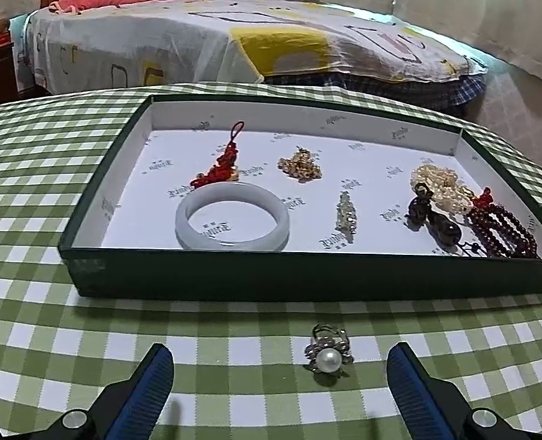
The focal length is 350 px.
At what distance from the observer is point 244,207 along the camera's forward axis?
22.7 centimetres

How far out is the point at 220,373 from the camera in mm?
136

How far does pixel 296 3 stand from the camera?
5.553 ft

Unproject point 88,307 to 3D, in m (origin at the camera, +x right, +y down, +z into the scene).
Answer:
(-0.093, 0.042, 0.154)

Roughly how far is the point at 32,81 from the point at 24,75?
0.081m

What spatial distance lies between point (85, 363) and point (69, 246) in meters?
0.055

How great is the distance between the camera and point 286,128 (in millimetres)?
327

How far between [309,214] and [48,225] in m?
0.177

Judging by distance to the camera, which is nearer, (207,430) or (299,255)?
(207,430)

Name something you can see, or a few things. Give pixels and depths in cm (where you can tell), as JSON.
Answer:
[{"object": "red knot charm", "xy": [222, 162], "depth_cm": 24.3}, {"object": "pale jade bangle", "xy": [232, 224]}, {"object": "pearl ring", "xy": [329, 350]}, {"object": "green checked tablecloth", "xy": [0, 319], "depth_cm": 13.7}, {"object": "bed", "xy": [225, 38], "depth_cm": 48.4}]

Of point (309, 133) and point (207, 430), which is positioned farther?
point (309, 133)

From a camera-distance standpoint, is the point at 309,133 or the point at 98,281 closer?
the point at 98,281

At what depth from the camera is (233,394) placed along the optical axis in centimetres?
13.0

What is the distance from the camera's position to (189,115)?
1.020 feet

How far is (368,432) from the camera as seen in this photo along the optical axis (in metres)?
0.119

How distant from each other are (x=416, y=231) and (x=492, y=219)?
85mm

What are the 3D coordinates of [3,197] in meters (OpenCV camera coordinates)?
(-0.214, -0.025, 0.217)

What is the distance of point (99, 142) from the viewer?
0.293 m
